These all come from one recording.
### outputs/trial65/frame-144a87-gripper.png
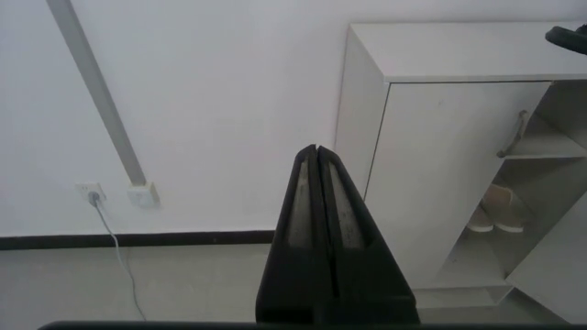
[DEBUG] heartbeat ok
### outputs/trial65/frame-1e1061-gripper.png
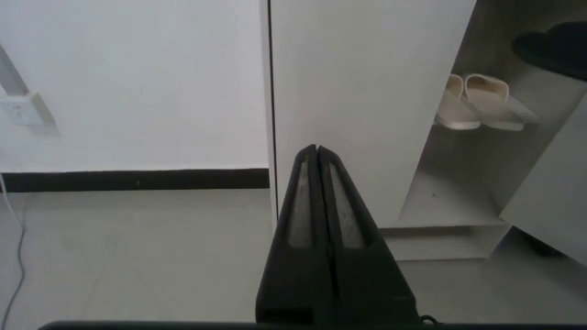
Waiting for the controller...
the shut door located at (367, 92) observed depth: 0.399m
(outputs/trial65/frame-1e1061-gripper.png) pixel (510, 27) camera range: 0.587m
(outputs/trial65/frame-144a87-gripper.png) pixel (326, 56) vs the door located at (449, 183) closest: the door located at (449, 183)
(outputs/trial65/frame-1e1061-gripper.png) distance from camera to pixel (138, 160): 0.768m
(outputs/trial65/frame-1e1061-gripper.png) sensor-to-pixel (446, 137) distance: 0.752m
